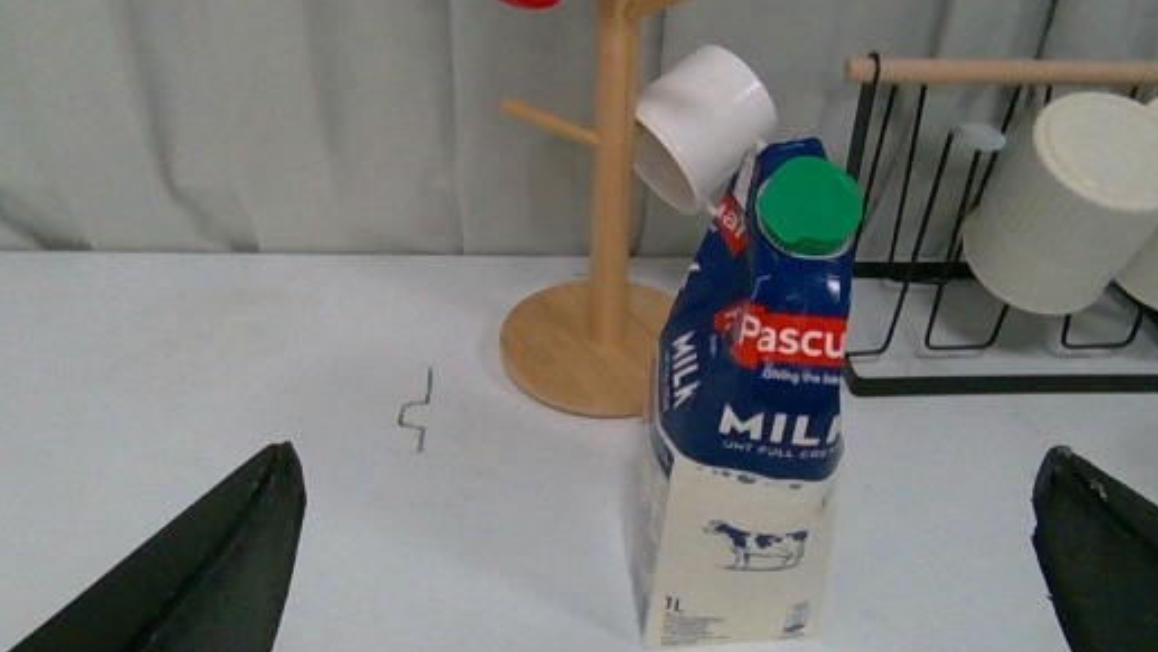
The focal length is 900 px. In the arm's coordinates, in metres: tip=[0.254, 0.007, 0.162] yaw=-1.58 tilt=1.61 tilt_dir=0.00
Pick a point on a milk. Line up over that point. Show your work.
Milk: at (744, 431)
Going straight down, the gripper lands: below the image
Error right in the image ≈ 0.052 m
Error up in the image ≈ 0.152 m
Image right, in the arm's axes = (cos(yaw), sin(yaw)) = (cos(-1.58), sin(-1.58)) = (-0.009, -1.000)
Image up, in the arm's axes = (-sin(yaw), cos(yaw)) = (1.000, -0.009)
Move = error right × image right + error up × image up = 0.052 × (-0.009, -1.000) + 0.152 × (1.000, -0.009) = (0.152, -0.053) m
Goal = tip + move = (0.254, 0.007) + (0.152, -0.053) = (0.406, -0.046) m
Length of the move = √(0.152² + (-0.053)²) = 0.161 m
Lined up before moving (within 0.02 m)? 0.161 ≥ 0.02, so no
